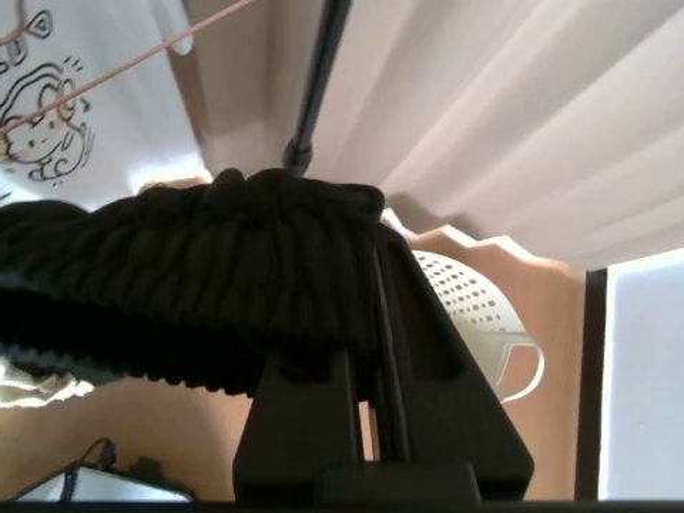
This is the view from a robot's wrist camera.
[request] Which one is less deep in the scene, point (37,479) or point (644,141)?
Options: point (644,141) | point (37,479)
[reply] point (644,141)
[request] What depth does the camera see point (586,466) at?
Options: 84.7 centimeters | 131.4 centimeters
[reply] 131.4 centimeters
[request] Estimate how far from the lens point (64,166) is.
Options: 97.7 centimeters | 64.7 centimeters
[reply] 64.7 centimeters
